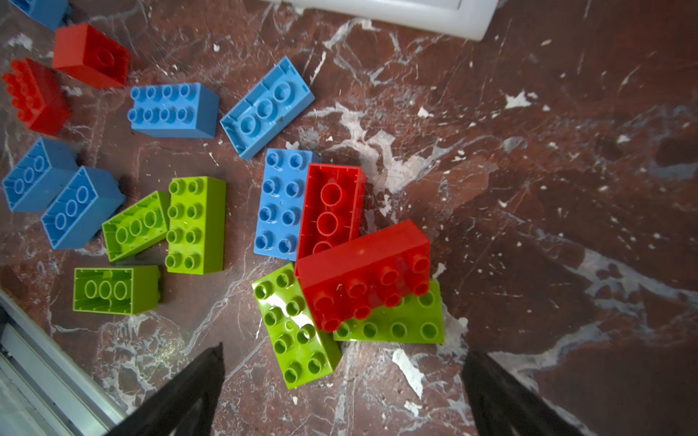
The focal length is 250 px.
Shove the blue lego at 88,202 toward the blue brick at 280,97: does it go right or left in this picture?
Right
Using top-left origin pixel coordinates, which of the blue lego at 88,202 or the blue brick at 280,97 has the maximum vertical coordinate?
The blue lego
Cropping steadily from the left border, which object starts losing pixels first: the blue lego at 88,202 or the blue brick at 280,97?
The blue lego
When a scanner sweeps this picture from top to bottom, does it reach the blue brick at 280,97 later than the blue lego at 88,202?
No
